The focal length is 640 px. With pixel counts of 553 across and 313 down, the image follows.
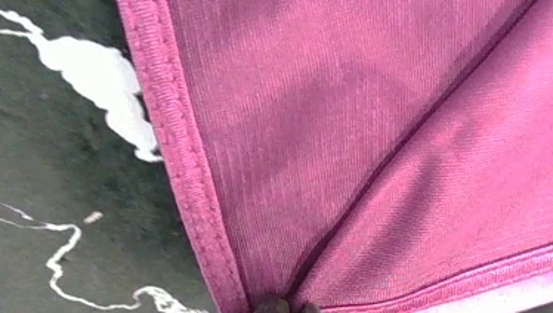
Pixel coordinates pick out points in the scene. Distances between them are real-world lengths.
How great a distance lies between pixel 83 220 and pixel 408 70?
0.07m

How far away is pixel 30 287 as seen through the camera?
5.29 inches

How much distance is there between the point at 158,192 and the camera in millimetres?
131

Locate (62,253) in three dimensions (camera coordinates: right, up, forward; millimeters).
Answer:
(-44, -20, 132)

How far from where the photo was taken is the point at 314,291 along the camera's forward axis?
144 mm

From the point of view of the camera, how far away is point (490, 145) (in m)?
0.14

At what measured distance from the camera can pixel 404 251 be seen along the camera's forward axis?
146mm

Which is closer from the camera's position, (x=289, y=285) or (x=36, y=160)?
(x=36, y=160)

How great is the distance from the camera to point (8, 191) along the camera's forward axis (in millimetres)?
124

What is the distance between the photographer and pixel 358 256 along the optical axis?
0.475 ft

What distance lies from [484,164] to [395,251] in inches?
1.10

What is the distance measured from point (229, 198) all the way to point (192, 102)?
22 mm

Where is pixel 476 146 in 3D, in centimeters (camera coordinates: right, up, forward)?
(4.4, 0.2, 13.9)

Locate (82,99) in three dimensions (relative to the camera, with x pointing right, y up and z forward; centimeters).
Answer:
(-3.5, 1.0, 12.0)

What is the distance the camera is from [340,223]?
0.14m

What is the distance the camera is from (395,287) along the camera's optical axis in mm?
151

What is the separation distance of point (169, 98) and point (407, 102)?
0.05 metres

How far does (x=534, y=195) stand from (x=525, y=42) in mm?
40
